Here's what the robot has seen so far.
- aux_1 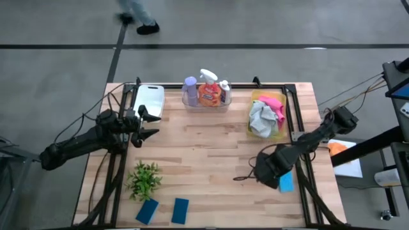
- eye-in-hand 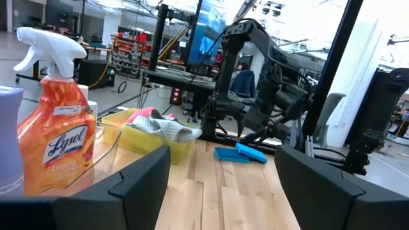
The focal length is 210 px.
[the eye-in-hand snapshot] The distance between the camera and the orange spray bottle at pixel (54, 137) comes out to 0.30 metres.
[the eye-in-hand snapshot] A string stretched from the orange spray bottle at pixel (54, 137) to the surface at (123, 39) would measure 5.46 metres.
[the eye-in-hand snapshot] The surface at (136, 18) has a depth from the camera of 4.86 metres.
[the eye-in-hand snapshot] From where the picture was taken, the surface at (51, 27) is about 3.73 metres away.
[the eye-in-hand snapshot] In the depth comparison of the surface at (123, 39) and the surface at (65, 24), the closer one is the surface at (65, 24).
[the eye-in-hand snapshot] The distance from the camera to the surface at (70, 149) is 0.33 metres.
